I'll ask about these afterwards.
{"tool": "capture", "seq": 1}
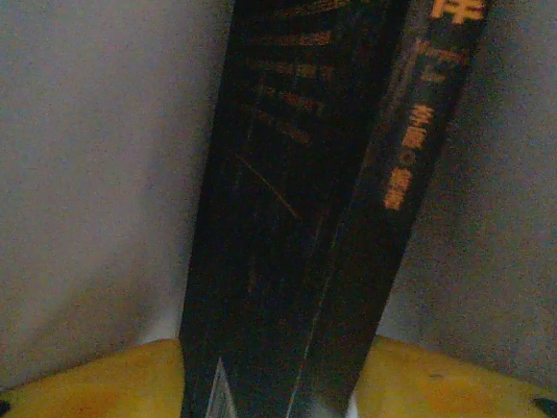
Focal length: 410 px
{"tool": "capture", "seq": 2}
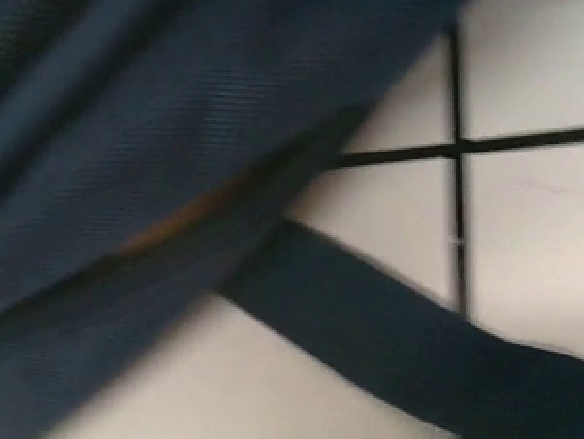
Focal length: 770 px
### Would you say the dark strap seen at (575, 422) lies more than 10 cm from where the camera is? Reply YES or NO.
YES

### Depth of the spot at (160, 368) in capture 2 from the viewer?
17.5 cm

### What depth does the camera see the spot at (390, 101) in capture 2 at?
19.2 cm

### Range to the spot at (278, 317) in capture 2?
17.3 cm

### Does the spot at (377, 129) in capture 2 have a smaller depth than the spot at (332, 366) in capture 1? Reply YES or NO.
NO

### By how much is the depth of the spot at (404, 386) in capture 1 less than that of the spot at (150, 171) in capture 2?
5.9 cm

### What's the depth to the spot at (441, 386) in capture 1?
6.9 cm

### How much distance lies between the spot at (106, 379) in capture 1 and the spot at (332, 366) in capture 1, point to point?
3.9 cm

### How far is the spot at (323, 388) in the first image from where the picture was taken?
7.0 cm

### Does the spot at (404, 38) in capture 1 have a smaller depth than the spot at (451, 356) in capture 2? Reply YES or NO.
YES

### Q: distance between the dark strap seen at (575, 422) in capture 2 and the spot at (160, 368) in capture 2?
8.8 cm

